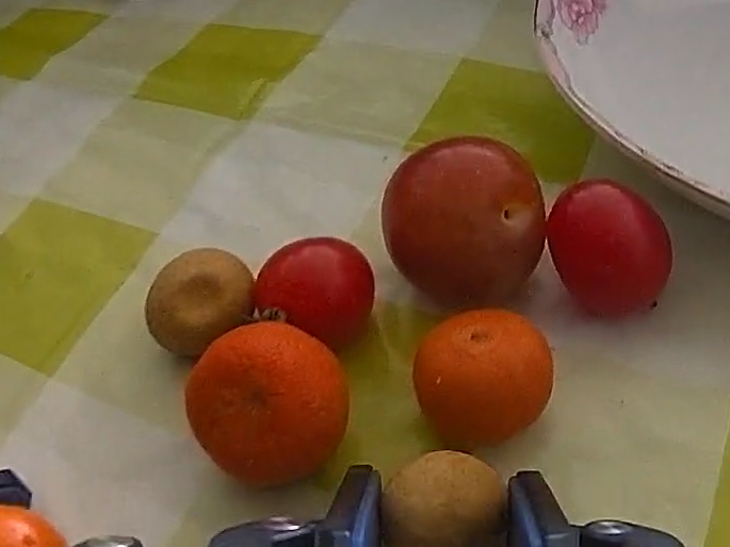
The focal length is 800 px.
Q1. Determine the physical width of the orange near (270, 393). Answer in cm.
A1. 3.6 cm

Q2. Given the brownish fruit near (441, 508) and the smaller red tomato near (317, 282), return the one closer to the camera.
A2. the brownish fruit

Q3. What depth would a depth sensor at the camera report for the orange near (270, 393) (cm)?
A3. 16.0 cm

